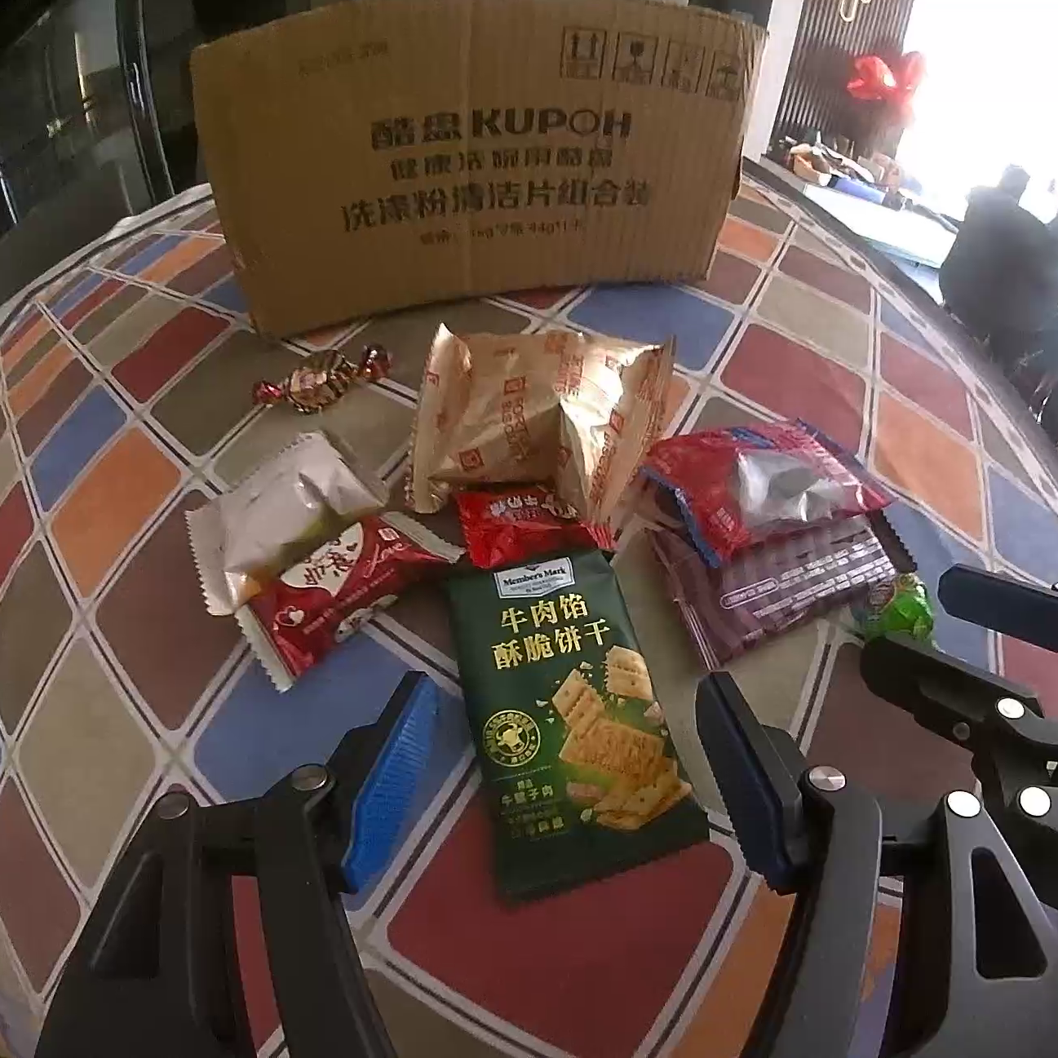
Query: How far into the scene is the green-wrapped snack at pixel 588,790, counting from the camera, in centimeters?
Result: Its depth is about 10.8 cm.
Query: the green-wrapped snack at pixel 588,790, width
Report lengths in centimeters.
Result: My estimate is 4.5 cm.
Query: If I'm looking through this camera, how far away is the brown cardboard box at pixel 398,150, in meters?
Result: Its depth is about 0.135 m.
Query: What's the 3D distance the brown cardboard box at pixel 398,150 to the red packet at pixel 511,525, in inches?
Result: Close to 6.0 in.
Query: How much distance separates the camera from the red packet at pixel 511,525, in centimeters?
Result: The camera is 13.7 cm from the red packet at pixel 511,525.
